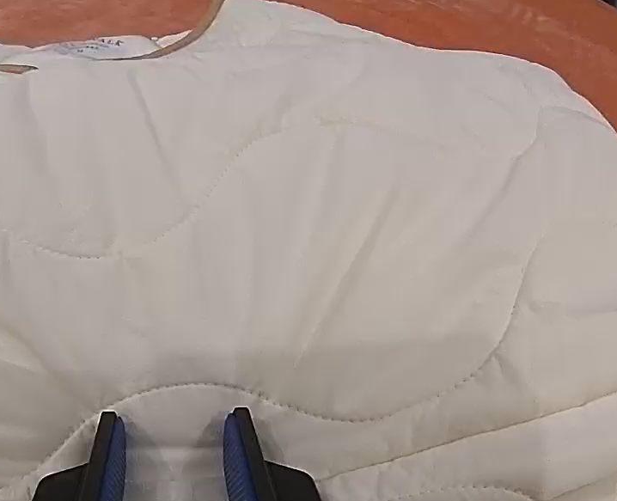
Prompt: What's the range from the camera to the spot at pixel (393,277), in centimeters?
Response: 13.9 centimeters

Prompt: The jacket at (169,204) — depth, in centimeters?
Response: 14.9 centimeters

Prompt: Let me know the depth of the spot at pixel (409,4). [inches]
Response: 18.6 inches

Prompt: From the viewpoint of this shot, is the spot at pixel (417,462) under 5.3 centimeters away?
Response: no

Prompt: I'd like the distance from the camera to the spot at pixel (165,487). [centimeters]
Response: 10.1 centimeters

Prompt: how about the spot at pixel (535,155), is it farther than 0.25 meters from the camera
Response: no

